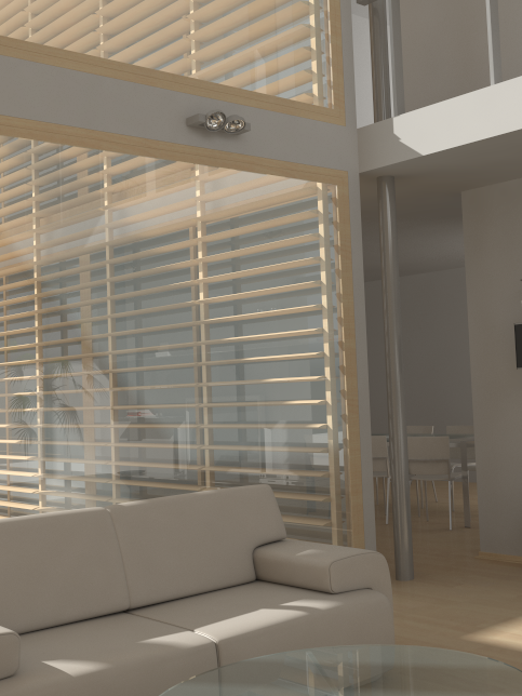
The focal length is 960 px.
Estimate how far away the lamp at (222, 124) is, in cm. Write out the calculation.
Edges: (186, 118), (250, 128)
Actual size ≈ 37.1 cm
Apparent size = √((250 − 186)² + (128 − 118)²) = 65 px
Depth = focal length × actual size / apparent size = 960 × 37.1 / 65 = 547.9 cm
